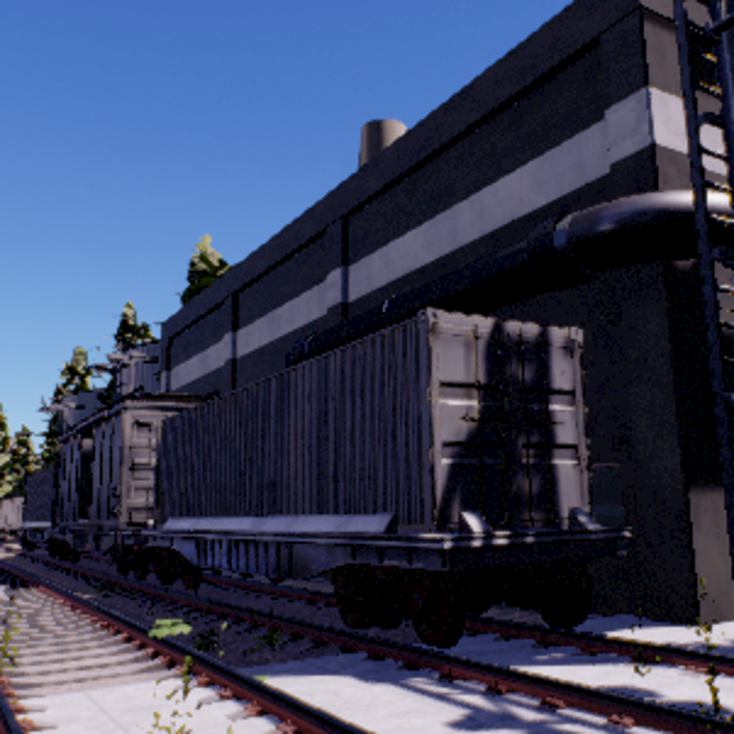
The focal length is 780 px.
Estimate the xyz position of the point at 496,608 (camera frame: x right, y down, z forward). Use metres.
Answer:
(2.55, 4.61, 14.96)

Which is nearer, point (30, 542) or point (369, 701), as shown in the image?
point (369, 701)

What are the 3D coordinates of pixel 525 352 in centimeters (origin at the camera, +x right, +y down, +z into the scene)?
(211, -21, 1006)

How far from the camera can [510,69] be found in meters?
15.6

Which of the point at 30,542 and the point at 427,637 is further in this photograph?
the point at 30,542

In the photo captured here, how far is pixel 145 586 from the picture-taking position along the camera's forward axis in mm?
19470

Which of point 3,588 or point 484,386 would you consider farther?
point 3,588

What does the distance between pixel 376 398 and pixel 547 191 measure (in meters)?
6.69

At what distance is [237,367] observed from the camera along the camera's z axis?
29480mm

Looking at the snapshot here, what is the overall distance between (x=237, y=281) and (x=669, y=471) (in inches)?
815

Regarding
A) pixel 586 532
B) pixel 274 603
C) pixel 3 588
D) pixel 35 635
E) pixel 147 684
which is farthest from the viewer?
pixel 3 588

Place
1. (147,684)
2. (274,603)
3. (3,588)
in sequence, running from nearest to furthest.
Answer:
1. (147,684)
2. (274,603)
3. (3,588)

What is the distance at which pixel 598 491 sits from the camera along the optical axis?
1326 centimetres

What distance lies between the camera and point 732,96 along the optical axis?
31.7 ft

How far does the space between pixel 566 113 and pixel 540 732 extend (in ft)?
37.9

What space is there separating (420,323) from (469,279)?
16.6 feet

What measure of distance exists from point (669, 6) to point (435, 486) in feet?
31.9

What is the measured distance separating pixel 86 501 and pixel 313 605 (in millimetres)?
18502

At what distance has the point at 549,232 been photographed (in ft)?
40.2

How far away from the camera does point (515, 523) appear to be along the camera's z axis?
374 inches

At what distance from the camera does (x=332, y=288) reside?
2234 cm

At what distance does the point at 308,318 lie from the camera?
2420 cm

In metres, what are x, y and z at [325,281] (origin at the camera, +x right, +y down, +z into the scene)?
(-1.13, -2.58, 23.31)
